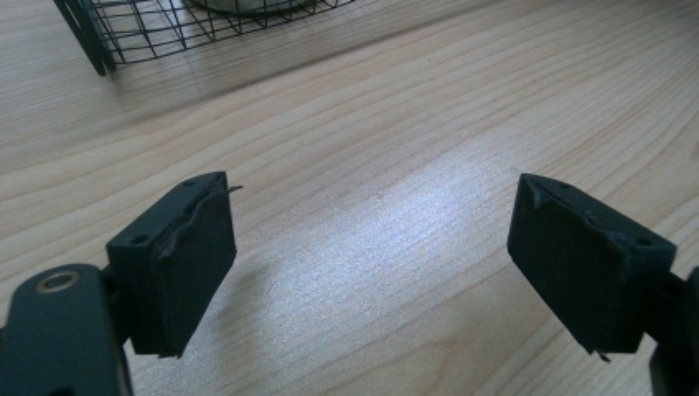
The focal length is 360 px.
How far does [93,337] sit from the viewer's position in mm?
54

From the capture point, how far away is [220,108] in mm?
153

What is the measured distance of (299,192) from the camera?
0.132 m

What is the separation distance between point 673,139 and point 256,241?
184 millimetres

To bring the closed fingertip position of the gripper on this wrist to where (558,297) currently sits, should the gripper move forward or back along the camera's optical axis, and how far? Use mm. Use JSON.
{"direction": "back", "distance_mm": 30}

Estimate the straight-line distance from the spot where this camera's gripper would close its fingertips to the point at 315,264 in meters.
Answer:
0.030

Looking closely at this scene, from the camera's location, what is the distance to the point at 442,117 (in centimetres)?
15.7

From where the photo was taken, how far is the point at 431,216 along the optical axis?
5.12 inches

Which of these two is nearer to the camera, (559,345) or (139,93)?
(559,345)

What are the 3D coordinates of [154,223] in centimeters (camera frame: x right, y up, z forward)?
(-4.0, -0.5, 7.3)

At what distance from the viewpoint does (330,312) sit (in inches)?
4.33

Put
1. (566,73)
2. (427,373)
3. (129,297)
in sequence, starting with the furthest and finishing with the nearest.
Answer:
1. (566,73)
2. (427,373)
3. (129,297)

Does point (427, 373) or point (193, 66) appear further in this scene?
point (193, 66)

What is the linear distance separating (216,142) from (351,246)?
2.73 inches

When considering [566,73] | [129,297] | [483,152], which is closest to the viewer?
[129,297]

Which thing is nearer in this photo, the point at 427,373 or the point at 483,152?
the point at 427,373

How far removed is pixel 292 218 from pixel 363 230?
0.025m

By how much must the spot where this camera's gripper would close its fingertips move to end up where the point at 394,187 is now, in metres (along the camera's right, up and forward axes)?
(0.007, 0.006, 0.024)

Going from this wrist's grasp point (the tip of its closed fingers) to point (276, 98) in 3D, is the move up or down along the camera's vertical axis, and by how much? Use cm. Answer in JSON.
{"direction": "up", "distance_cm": 4.6}

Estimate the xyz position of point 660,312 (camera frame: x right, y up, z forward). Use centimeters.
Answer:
(5.6, -2.0, 6.4)

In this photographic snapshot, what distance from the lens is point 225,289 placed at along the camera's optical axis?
0.112m

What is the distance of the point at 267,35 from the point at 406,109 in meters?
0.083

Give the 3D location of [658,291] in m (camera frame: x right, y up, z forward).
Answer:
(0.056, -0.017, 0.064)

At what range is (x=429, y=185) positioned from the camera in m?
0.138

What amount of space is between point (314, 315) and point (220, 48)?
137 millimetres

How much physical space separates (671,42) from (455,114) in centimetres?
14.8

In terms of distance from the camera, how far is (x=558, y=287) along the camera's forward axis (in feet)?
0.268
